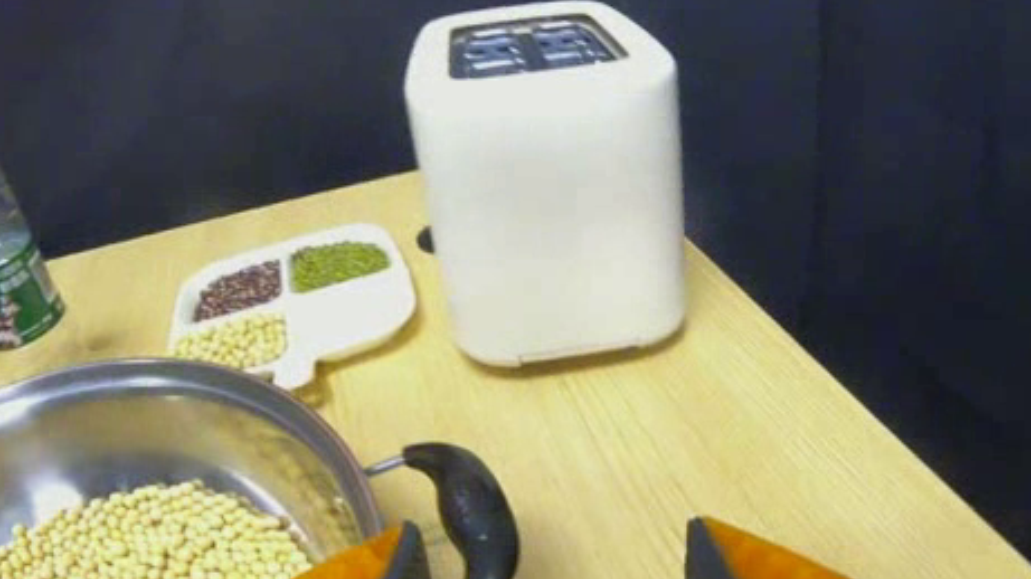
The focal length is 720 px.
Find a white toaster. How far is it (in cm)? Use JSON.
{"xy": [535, 79], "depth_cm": 29.1}
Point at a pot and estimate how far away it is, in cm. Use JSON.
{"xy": [88, 432], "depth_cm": 26.5}
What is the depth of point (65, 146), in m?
0.578
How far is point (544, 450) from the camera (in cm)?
29.9
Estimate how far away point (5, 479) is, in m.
0.244
